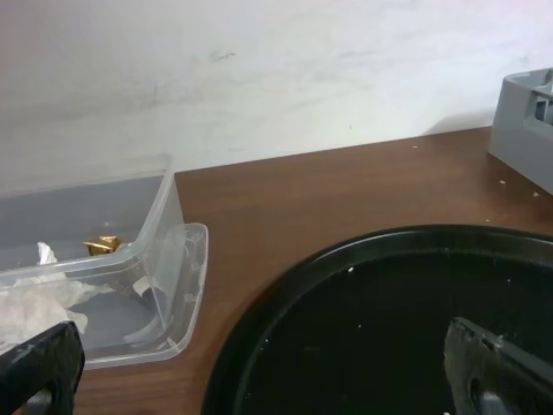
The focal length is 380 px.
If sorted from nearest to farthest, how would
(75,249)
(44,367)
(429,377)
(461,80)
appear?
(44,367)
(429,377)
(75,249)
(461,80)

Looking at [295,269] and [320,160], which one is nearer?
[295,269]

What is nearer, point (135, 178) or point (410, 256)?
point (410, 256)

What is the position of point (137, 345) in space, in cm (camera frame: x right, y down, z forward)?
(-11.6, 11.5, 30.7)

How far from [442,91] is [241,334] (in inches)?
19.65

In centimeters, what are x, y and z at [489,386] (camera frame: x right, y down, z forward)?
(4.5, 3.8, 7.9)

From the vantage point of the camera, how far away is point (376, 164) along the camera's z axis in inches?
21.71

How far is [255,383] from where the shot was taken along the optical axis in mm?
268

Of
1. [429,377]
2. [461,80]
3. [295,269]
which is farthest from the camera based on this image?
[461,80]

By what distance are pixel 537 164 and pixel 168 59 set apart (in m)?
0.503

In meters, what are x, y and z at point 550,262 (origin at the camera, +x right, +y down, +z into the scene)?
(0.238, 0.048, 0.330)

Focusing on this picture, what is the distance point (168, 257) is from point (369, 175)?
0.307 metres

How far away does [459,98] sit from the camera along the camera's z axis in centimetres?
59.5

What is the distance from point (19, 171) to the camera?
2.033 ft

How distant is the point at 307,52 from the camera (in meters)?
0.550

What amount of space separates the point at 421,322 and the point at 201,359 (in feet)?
0.582

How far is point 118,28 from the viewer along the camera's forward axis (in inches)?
20.44

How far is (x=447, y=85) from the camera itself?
0.583 meters

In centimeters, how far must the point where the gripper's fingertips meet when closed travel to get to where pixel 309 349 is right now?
21.0

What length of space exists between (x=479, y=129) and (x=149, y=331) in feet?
1.888

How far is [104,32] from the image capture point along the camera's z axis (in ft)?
1.708

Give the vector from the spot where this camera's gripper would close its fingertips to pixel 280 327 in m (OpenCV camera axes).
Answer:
(0.007, 0.066, 0.215)

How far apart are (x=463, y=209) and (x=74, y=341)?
0.428 m

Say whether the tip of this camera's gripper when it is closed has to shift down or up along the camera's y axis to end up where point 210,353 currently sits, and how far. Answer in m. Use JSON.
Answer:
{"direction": "down", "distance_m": 0.084}

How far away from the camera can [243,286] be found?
36.4 cm

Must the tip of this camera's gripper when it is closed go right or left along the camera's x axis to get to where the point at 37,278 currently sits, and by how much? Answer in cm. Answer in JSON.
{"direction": "left", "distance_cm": 16.4}
